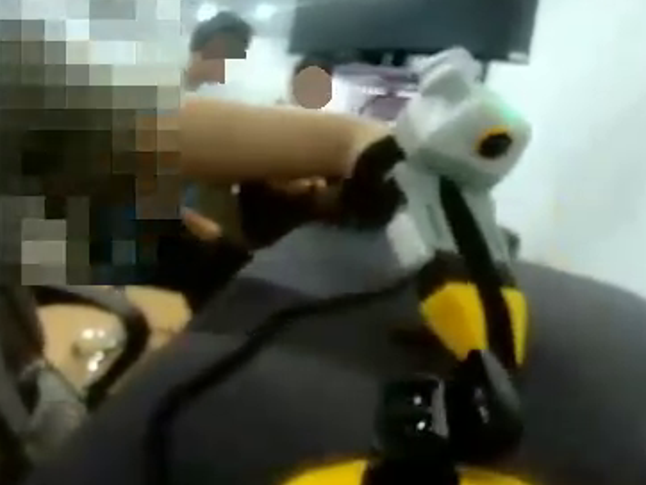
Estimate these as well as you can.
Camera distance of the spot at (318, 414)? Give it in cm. 15.1 cm
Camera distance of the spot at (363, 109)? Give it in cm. 87.9 cm
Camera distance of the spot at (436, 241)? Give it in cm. 21.9 cm
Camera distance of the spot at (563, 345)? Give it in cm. 26.5 cm
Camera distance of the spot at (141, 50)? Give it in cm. 251.5 cm
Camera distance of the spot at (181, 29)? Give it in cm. 262.5 cm
